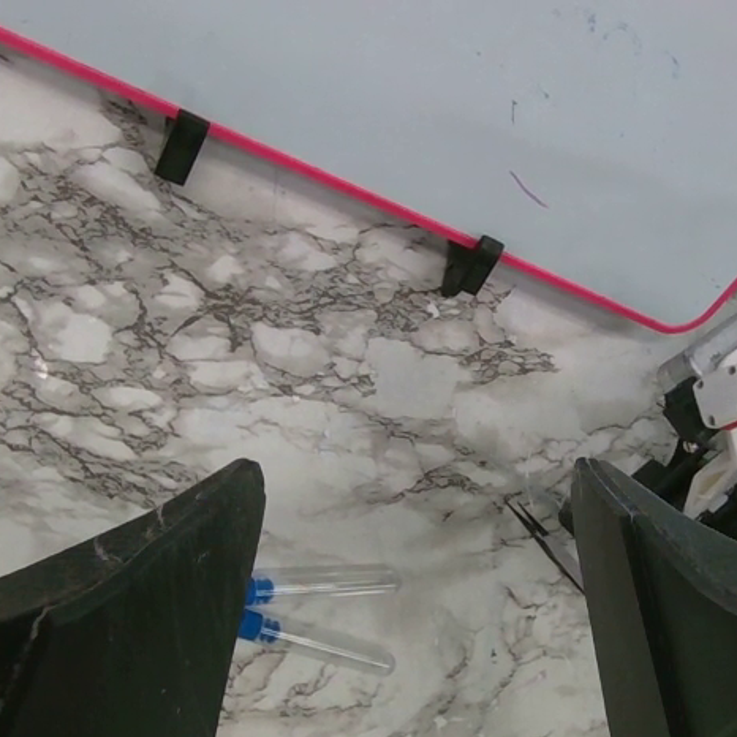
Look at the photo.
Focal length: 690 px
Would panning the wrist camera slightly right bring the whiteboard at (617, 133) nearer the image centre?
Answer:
yes
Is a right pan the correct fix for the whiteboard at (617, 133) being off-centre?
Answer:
yes
